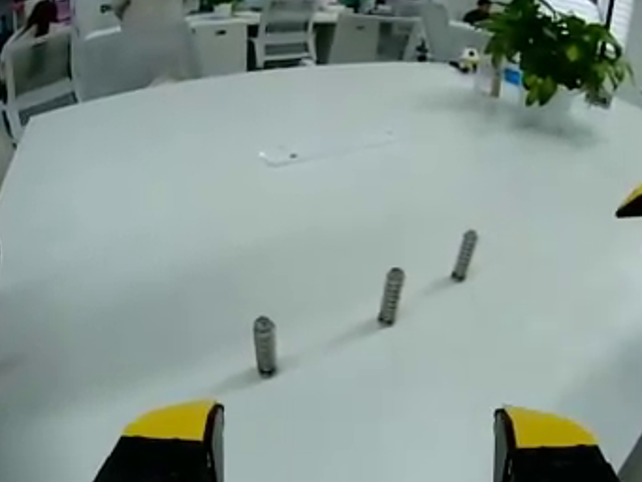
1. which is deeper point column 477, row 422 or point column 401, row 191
point column 401, row 191
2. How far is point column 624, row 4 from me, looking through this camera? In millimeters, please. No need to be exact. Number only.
3551
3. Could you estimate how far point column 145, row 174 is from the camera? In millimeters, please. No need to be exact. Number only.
564
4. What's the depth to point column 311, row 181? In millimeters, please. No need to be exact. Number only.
559
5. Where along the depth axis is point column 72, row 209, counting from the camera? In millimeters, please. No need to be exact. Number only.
478
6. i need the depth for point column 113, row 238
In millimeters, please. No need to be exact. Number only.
433
